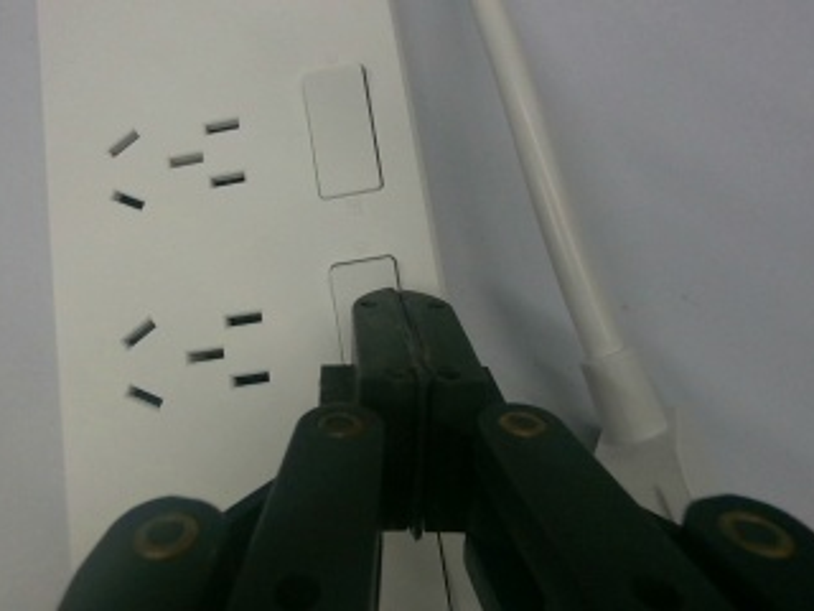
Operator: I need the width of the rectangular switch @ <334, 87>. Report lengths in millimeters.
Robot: 13
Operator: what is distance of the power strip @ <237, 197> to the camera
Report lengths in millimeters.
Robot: 121
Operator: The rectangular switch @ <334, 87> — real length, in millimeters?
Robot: 28
